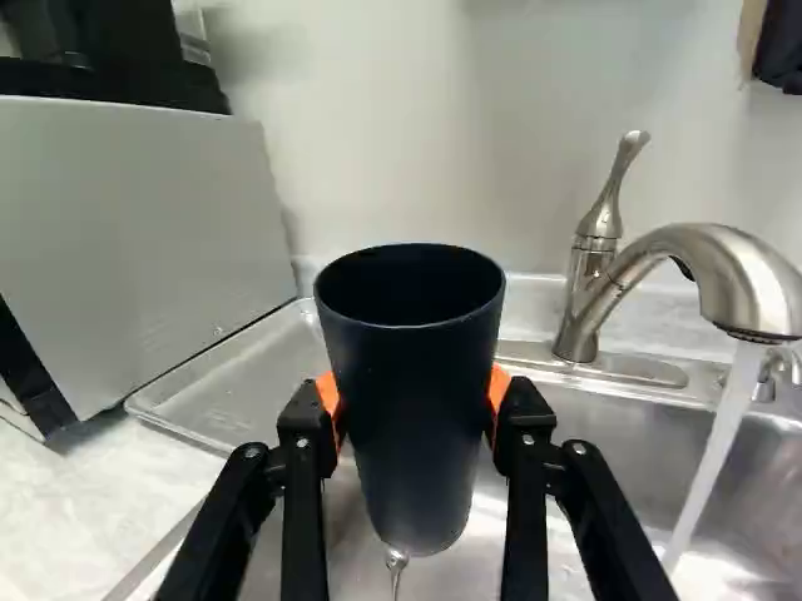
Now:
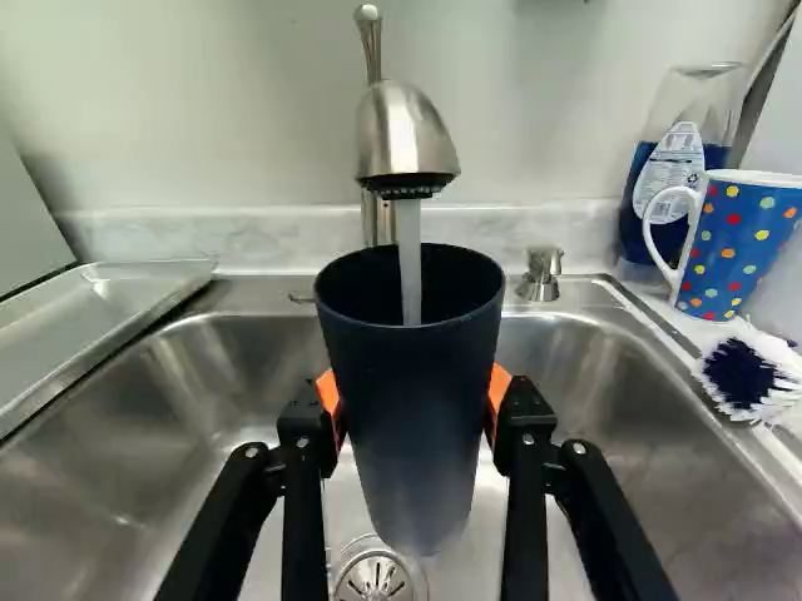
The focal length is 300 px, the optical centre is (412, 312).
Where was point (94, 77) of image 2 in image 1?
[345, 159]
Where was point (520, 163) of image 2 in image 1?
hidden
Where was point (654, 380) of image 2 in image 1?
out of view
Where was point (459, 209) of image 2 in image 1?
[655, 289]
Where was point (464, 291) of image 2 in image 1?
moved
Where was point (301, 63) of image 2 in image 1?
[520, 156]
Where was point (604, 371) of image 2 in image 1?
out of view
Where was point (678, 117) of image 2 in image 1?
out of view
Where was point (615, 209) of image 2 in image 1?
out of view
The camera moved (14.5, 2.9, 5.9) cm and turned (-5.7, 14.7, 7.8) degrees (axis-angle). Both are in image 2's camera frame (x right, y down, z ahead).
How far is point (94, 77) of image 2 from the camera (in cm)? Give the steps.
Same point in image 1: (345, 159)
Lens distortion: too large to triangulate
Depth ≈ 36.8 cm
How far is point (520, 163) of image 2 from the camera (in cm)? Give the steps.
Same point in image 1: hidden, so can't triangulate
Depth ≈ 39.7 cm
